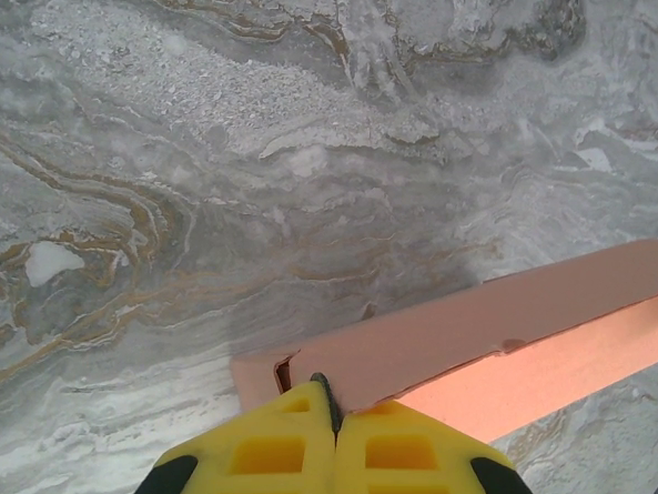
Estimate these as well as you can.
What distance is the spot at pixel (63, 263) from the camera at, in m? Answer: around 0.186 metres
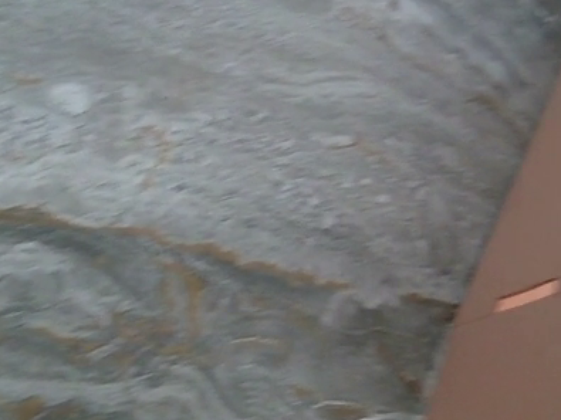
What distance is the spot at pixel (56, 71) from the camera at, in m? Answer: around 0.156 metres
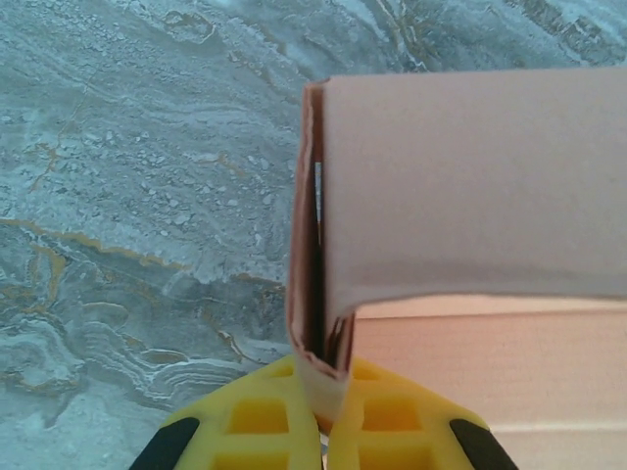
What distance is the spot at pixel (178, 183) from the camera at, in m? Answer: around 0.164 metres
